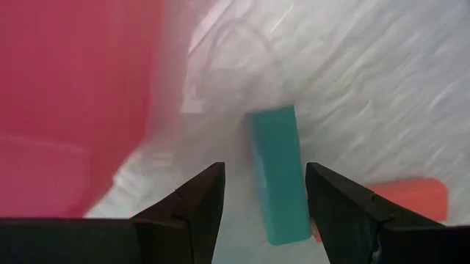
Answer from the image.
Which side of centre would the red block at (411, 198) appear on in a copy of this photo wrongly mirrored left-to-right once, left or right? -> left
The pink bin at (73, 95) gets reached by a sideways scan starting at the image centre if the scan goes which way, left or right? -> left
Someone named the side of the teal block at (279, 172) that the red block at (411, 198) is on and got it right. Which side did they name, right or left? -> right
